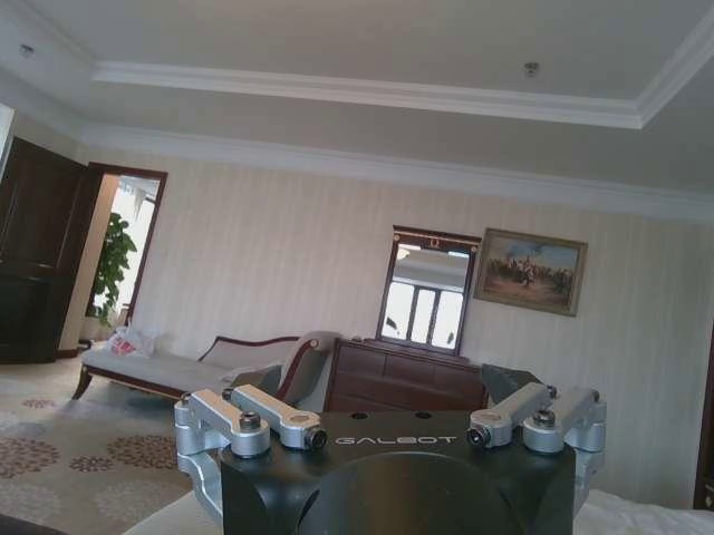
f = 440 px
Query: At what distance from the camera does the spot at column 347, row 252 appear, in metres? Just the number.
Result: 3.86
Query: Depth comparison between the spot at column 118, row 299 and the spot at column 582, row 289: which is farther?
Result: spot at column 118, row 299
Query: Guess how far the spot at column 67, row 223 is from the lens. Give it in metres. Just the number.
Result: 4.25
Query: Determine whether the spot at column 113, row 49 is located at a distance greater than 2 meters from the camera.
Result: yes
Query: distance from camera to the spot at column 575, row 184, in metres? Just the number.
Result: 3.57
